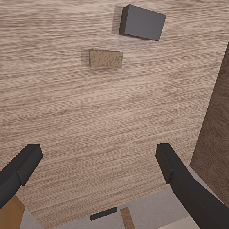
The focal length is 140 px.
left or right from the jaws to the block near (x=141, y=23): Right
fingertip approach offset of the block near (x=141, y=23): 10.4 in
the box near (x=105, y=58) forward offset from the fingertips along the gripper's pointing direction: 10.1 in
